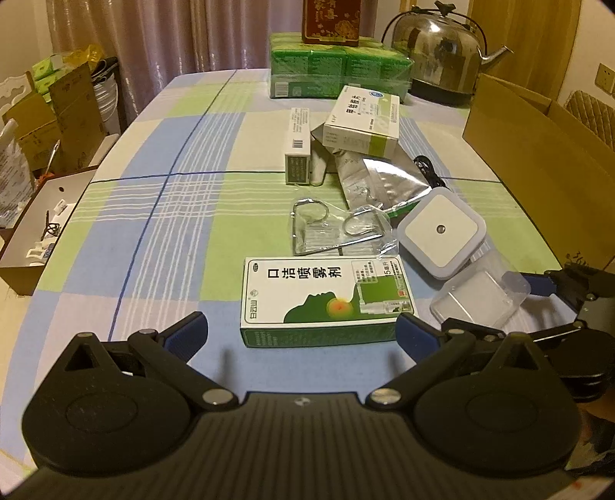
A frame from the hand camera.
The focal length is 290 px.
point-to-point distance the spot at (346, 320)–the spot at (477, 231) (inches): 5.1
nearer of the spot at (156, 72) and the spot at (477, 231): spot at (477, 231)
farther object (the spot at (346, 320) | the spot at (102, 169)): spot at (102, 169)
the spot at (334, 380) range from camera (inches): 6.7
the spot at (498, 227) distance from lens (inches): 10.9
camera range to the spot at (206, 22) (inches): 39.6
